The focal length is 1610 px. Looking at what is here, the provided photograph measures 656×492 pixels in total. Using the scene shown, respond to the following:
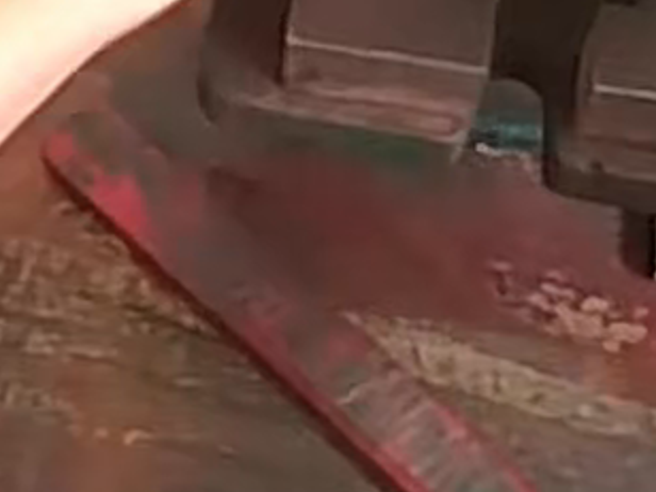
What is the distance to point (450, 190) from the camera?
41.8 cm

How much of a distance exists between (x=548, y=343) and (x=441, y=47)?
0.359ft

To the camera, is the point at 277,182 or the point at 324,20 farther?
the point at 277,182

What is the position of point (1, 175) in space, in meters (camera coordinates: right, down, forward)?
(-0.086, -0.018, 0.418)

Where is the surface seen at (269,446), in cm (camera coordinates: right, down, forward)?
(-1.4, 4.8, 39.0)

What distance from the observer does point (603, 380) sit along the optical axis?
400mm

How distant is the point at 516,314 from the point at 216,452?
0.272ft

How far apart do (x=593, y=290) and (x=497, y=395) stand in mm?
37

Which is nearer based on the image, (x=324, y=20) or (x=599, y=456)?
(x=324, y=20)

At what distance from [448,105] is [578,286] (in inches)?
3.78

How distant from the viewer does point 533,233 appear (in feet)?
1.36

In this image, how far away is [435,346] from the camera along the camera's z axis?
15.82 inches

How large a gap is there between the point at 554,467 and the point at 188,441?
8.8 cm

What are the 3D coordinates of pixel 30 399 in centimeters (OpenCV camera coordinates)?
(-7.2, 3.7, 39.0)

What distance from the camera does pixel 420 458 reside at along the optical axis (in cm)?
37.6

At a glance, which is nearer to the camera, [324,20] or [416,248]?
[324,20]

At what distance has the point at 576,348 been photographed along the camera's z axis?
1.323 ft

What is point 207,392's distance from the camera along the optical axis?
1.291 feet

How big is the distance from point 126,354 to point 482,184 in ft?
0.33

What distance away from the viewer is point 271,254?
40.5cm

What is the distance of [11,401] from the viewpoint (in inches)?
15.33
